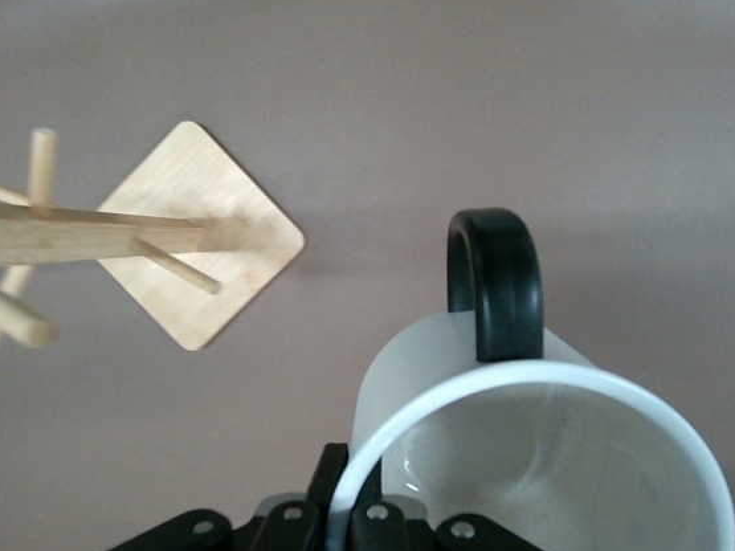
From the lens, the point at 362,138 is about 0.487 metres away.
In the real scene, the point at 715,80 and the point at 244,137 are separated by 0.438 metres, point to point.
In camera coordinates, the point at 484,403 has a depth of 0.188 metres.
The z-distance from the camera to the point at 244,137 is 0.493 metres.
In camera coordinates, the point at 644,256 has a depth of 0.479 metres.
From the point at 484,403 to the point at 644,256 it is 0.371 metres.
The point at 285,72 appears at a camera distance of 0.487 metres.
